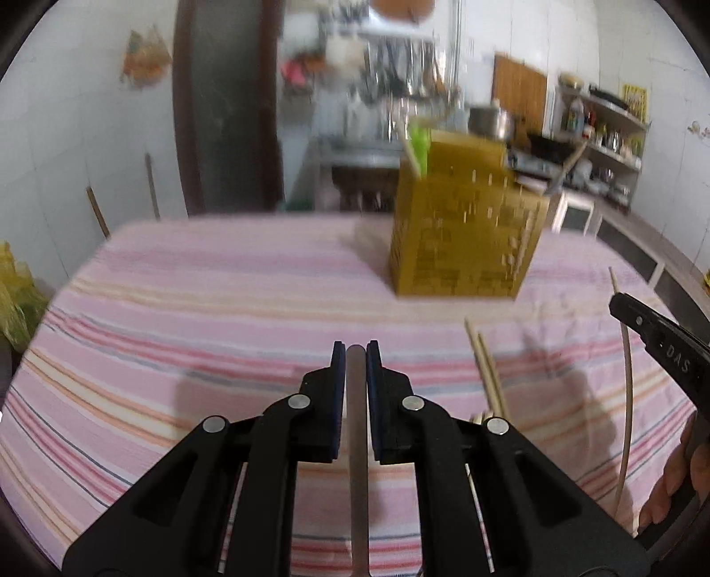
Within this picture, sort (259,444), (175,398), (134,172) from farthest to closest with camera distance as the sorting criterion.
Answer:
(134,172), (175,398), (259,444)

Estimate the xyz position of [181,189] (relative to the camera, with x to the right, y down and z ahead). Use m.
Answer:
(-1.094, -0.589, 1.407)

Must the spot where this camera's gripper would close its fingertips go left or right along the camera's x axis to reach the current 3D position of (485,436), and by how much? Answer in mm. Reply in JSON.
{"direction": "right", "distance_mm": 36}

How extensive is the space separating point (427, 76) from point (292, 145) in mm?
837

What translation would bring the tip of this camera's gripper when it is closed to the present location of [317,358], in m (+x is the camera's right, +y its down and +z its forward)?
(-0.029, 0.027, 0.085)

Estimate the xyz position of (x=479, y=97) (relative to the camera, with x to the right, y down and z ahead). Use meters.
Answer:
(0.725, -1.075, 1.206)

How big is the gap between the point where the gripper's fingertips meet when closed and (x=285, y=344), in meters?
0.112

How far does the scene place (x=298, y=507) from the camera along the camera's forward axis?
0.393 ft

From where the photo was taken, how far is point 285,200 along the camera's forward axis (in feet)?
5.091

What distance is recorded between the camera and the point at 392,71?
1043 mm

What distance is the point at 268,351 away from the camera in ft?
0.711

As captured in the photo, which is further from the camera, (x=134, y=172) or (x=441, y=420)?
(x=134, y=172)

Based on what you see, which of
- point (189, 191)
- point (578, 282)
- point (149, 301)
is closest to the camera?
point (149, 301)

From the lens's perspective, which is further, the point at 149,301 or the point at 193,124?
the point at 193,124

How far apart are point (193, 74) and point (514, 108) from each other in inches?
75.25

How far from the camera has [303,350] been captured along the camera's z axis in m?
0.221

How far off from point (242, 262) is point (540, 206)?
34.3cm

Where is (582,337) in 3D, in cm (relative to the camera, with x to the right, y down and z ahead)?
(26.4, 6.4, 23.0)

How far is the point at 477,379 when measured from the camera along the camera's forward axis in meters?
0.201

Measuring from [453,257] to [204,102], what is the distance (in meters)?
1.629

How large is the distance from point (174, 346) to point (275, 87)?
1463 mm

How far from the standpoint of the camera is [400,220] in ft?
0.899

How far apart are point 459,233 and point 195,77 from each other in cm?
168.2

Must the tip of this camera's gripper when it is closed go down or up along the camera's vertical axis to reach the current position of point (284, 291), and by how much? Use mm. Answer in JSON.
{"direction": "up", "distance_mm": 25}

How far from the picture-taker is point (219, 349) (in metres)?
0.211

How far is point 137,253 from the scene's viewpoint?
31.8 cm
